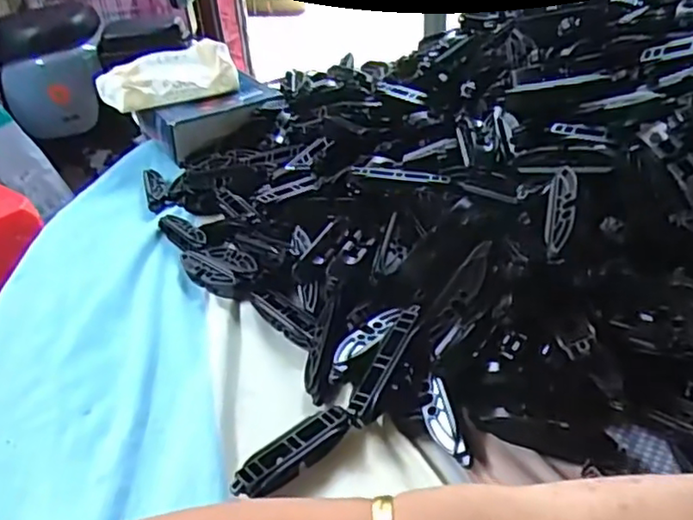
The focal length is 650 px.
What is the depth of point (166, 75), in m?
0.733
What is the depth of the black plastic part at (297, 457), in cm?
37.2
